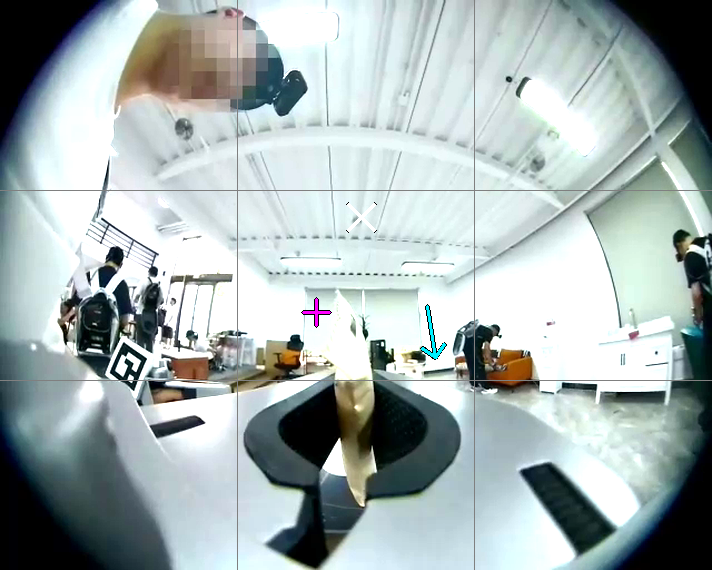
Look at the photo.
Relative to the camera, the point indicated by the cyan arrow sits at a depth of 4.4 m.
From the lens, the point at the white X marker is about 2.5 m away.
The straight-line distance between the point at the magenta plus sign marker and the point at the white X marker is 3.1 m.
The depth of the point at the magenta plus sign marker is 4.7 m.
